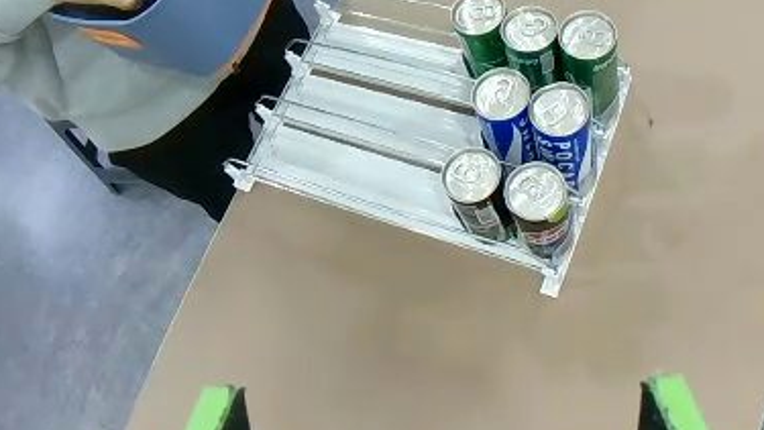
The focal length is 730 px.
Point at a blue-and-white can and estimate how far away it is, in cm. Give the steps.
Position in the image: (559, 109)
Opposite edges: (536, 139), (591, 135)
Span in the image = sqrt((591 - 536)^2 + (139 - 135)^2) = 55 px
Real span: about 4.7 cm
Distance from the camera = focal length * real span / span in the image = 730 * 4.7 / 55 = 62.4 cm
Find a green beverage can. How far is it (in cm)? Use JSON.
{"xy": [532, 27], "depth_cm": 64.3}
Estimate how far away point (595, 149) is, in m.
0.72
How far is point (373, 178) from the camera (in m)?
0.77
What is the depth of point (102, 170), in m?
1.88
